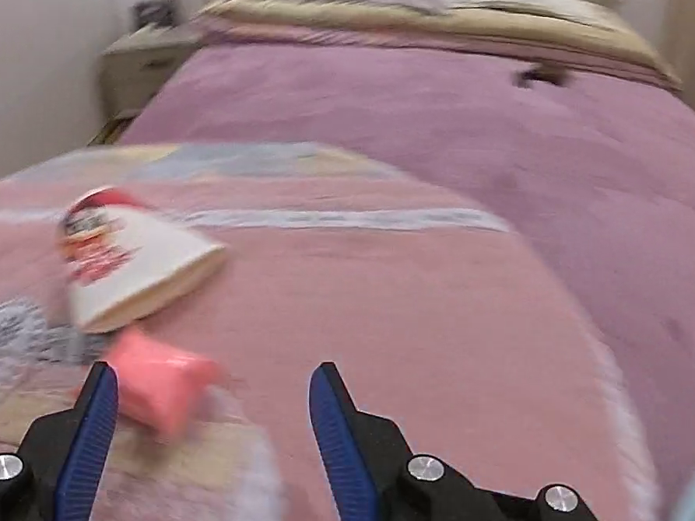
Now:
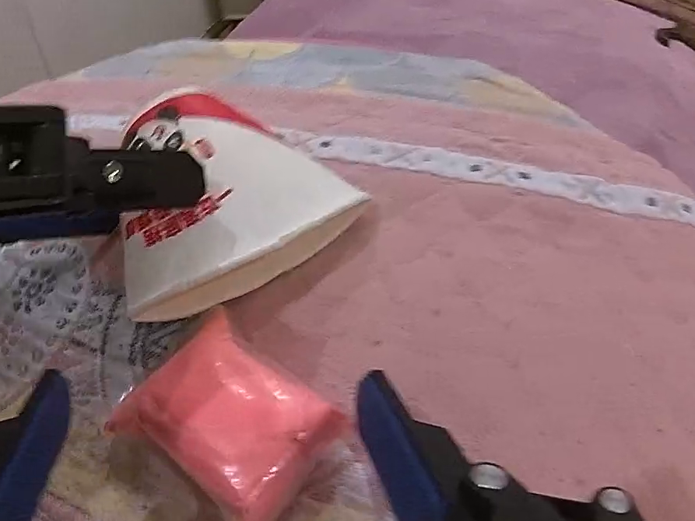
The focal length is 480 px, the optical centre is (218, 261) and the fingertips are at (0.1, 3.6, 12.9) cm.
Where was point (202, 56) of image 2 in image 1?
[103, 162]
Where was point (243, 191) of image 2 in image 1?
[141, 248]
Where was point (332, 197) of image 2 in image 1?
[200, 247]
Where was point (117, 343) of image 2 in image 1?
[72, 354]
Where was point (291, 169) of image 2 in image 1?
[174, 234]
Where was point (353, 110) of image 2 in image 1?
[215, 191]
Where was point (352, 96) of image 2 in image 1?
[214, 182]
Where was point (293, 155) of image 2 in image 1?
[175, 225]
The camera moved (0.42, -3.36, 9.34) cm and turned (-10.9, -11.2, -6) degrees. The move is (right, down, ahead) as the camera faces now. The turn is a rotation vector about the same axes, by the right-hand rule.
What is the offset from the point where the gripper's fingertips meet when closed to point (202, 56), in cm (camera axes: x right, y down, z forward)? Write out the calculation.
Match in image 1: (103, 162)
Lens distortion: too large to triangulate
Depth ~ 29.9 cm
Right of the camera ~ -1.0 cm
Down from the camera ~ -13.7 cm
Offset = (right, down, depth) - fingertips = (-1.0, -13.7, 29.9) - (0.1, 3.6, 12.9) = (-1.1, -17.3, 17.0) cm
Is that point where the fingertips would close? no
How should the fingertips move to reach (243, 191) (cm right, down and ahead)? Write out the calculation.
Match in image 1: (141, 248)
Lens distortion: small
Without the rotation = (141, 248) rotated by (10.9, 11.2, 6) degrees = (242, 152)
Parallax in y = 152 - 191 = -39 px
Pixels from centre = 152 - 261 = -109 px
Depth = (focal length * move down - pixels from centre * move ahead) / parallax = (480 * (-3.36) - (-109) * 9.34) / (-39) = (-1612.8 - (-1018.06)) / (-39) = -594.74 / (-39) = 15.2 cm
Right of the camera = (x - centre x) * depth / focal length = (243 - 218) * 15.2 / 480 = 0.8 cm
Down from the camera = (y - centre y) * depth / focal length = (191 - 261) * 15.2 / 480 = -2.2 cm
Offset = (right, down, depth) - fingertips = (0.8, -2.2, 15.2) - (0.1, 3.6, 12.9) = (0.7, -5.8, 2.3) cm
Is that point where the fingertips would close? no
